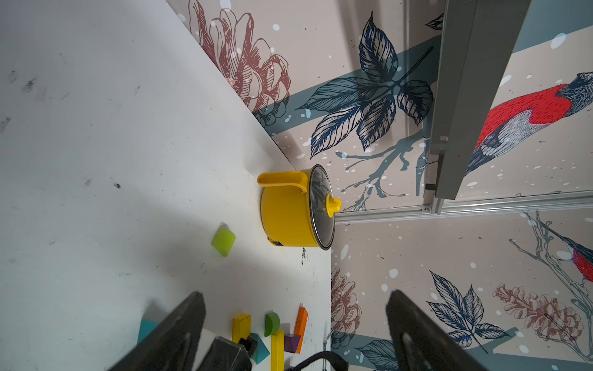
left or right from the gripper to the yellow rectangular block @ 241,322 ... left
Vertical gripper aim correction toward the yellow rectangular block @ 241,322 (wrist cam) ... down
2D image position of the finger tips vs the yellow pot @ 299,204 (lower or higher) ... lower
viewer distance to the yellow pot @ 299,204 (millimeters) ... 398
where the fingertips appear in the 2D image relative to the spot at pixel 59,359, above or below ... above
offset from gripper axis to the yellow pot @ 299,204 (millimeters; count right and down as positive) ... 9, 128
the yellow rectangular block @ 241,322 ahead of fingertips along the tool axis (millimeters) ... 143
